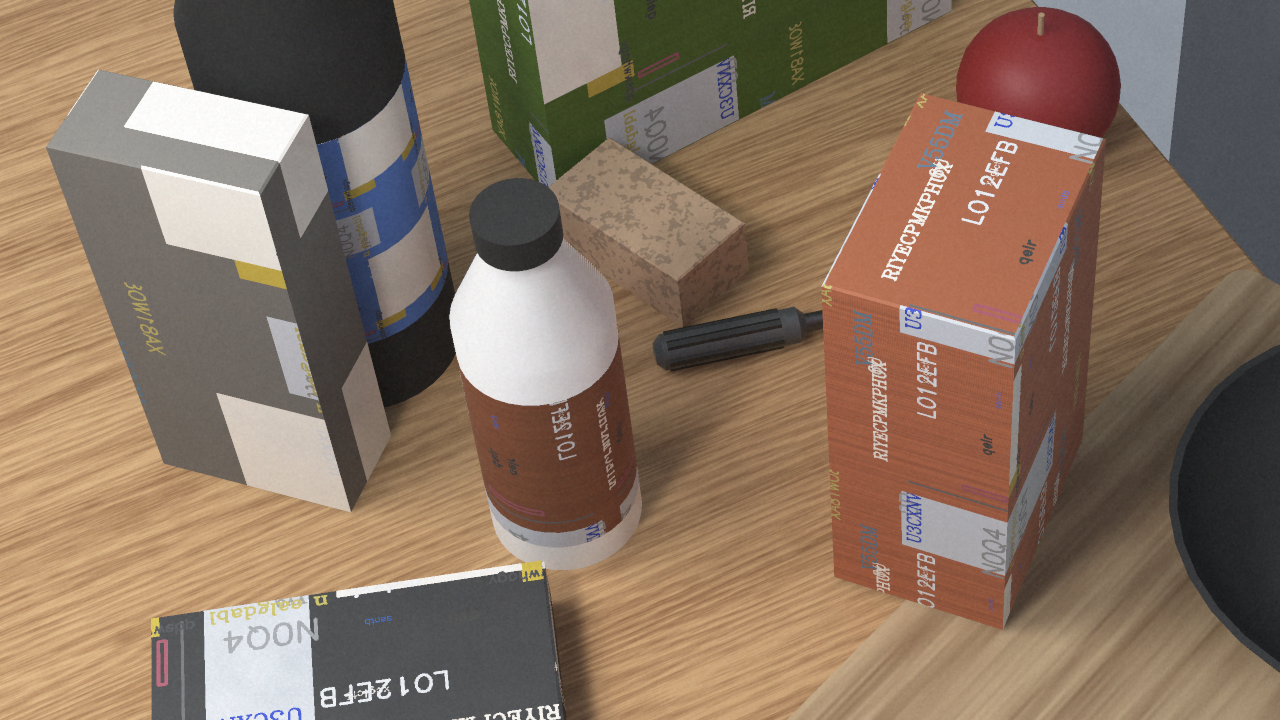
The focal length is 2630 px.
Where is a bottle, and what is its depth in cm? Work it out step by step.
Location: (544, 384)
Edge pixels: (463, 386), (622, 361)
Span in pixels = √((622 − 463)² + (386 − 361)²) = 161 px
Real span ≈ 5.6 cm
Distance from the camera = focal length × real span / span in pixels = 2630 × 5.6 / 161 = 91.5 cm
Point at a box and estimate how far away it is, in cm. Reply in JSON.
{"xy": [960, 355], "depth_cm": 83.6}
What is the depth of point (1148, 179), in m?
1.079
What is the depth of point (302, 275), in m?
0.913
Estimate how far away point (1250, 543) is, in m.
0.952
